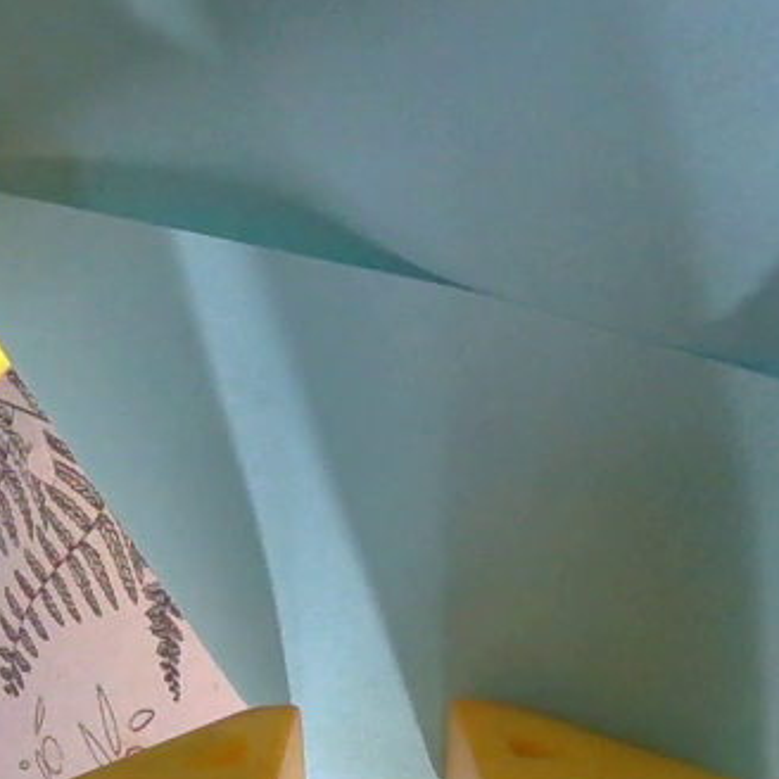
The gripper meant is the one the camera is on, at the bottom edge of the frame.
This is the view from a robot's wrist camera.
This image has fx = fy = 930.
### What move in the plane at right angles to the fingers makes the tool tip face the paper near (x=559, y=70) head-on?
Right 0.015 m, then up 0.064 m

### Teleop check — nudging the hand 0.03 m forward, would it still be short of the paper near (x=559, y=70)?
No

